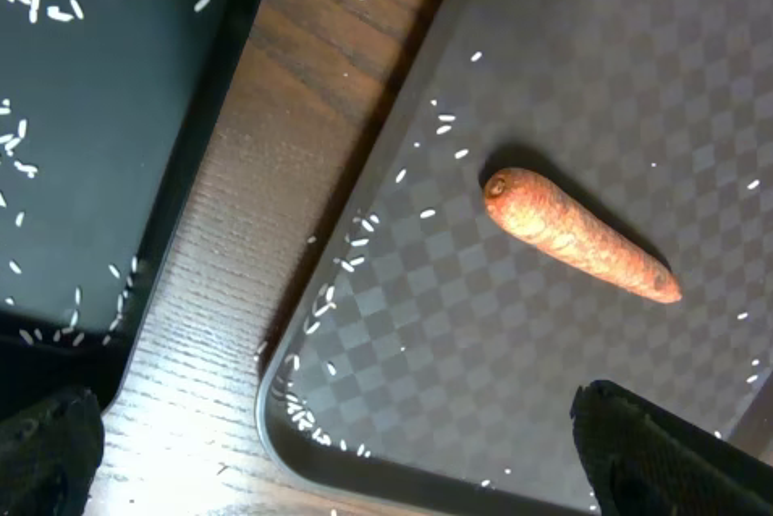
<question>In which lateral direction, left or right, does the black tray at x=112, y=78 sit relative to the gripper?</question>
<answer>Left for the black tray at x=112, y=78.</answer>
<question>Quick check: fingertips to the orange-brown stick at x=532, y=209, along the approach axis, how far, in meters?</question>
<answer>That'd be 0.122m.</answer>
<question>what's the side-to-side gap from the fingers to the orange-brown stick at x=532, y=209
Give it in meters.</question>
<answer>I'd say 0.081m right.</answer>
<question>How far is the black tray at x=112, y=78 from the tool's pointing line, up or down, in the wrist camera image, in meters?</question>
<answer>Looks like 0.037m up.</answer>
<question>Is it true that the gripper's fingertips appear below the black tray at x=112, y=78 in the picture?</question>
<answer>Yes.</answer>
